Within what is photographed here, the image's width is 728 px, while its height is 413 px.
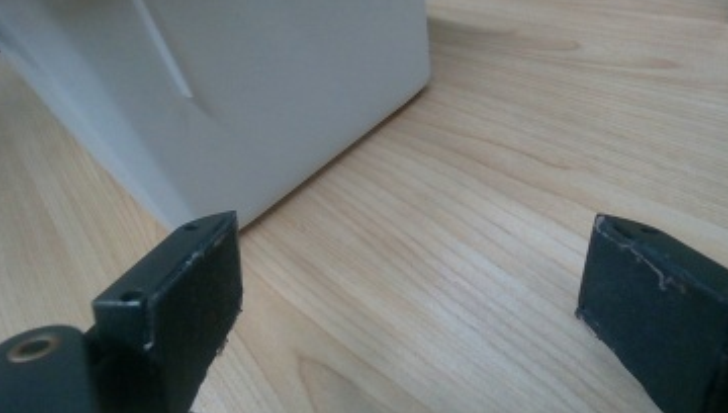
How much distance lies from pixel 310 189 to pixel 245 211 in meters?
0.032

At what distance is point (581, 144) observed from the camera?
18.9 cm

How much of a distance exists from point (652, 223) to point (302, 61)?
14.3 centimetres

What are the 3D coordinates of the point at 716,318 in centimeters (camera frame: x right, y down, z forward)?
(5.1, 1.6, 6.2)

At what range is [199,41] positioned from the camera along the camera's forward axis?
14.4 centimetres

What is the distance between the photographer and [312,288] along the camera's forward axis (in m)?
0.164

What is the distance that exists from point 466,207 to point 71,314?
168 millimetres

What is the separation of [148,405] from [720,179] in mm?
195

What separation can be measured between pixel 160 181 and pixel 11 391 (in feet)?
0.378

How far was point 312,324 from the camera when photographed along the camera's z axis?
0.153 meters

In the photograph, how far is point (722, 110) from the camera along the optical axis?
0.187 metres

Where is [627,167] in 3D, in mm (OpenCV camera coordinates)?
(106, -16, 175)

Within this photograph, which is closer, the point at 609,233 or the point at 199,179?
the point at 609,233

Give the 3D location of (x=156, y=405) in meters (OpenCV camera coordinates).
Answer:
(-0.032, 0.031, 0.067)

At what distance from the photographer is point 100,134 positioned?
144 mm

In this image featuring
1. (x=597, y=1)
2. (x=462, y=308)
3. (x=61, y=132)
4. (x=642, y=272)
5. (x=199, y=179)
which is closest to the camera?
(x=642, y=272)

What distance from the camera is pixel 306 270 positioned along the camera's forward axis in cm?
17.1

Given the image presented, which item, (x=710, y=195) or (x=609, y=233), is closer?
(x=609, y=233)

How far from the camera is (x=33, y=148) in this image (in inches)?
11.62

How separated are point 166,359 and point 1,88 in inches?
17.98

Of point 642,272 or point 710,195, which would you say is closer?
point 642,272

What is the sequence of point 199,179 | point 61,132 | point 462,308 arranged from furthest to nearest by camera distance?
point 61,132
point 199,179
point 462,308

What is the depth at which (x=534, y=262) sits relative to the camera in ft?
0.500
